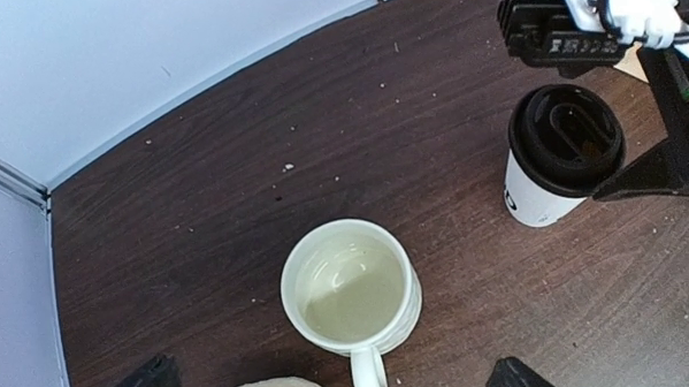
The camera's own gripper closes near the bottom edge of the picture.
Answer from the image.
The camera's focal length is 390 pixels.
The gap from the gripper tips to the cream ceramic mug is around 23.8 centimeters.
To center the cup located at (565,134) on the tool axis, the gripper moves 15.2 centimeters right and 2.4 centimeters up.
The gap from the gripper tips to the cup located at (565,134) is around 21.9 centimeters.
